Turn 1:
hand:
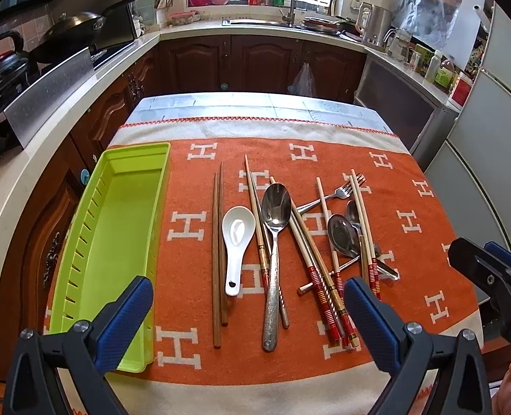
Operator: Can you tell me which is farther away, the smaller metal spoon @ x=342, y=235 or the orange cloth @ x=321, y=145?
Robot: the orange cloth
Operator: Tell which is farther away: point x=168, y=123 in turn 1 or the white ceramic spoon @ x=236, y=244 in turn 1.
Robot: point x=168, y=123 in turn 1
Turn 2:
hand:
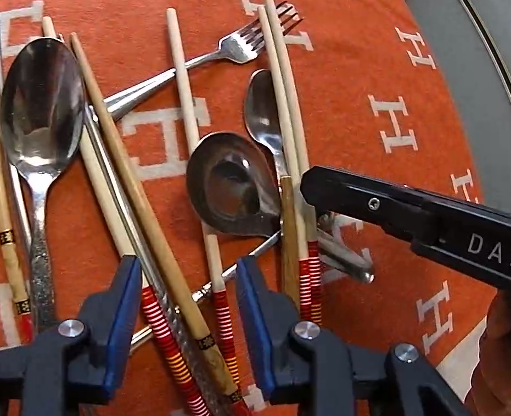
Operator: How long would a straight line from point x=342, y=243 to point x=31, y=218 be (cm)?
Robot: approximately 16.3 cm
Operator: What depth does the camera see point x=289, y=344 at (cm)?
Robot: approximately 8.2 cm
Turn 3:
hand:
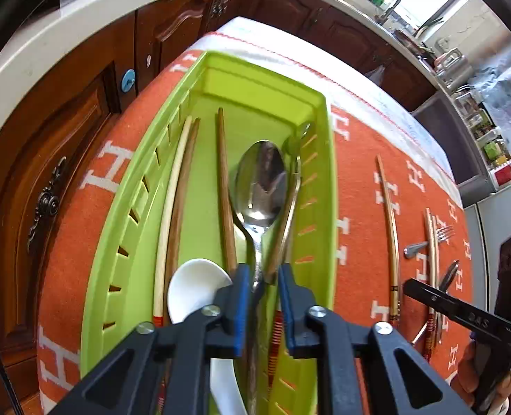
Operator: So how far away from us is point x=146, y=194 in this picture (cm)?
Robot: approximately 11.6 cm
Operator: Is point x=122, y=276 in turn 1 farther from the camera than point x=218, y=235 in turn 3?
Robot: yes
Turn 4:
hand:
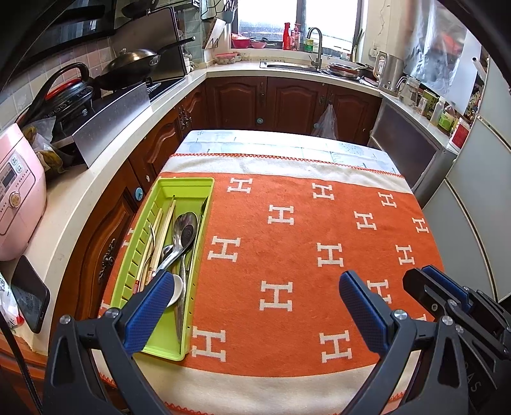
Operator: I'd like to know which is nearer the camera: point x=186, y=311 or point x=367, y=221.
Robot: point x=186, y=311
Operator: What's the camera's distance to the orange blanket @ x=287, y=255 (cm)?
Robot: approximately 30.4 cm
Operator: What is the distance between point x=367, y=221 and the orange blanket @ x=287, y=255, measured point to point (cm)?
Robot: approximately 18.7 cm
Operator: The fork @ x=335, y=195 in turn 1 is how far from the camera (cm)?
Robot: approximately 32.9 cm
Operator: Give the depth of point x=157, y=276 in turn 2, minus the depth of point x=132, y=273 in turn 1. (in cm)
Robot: -9.7 cm
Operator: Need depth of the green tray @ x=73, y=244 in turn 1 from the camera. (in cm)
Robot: approximately 20.7 cm
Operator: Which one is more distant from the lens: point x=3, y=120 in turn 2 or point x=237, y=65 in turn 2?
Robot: point x=237, y=65 in turn 2
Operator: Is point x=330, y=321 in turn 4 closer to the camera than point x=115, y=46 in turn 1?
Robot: yes
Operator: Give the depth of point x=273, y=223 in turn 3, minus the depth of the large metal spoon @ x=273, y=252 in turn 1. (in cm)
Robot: -11.0 cm
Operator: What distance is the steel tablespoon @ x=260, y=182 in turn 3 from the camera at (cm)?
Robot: approximately 13.6 cm
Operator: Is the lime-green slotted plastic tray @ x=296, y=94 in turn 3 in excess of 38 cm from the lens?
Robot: no
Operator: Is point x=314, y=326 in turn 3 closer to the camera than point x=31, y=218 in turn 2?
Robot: yes
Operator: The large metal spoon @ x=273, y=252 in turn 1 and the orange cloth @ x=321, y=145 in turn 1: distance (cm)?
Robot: approximately 24.6 cm
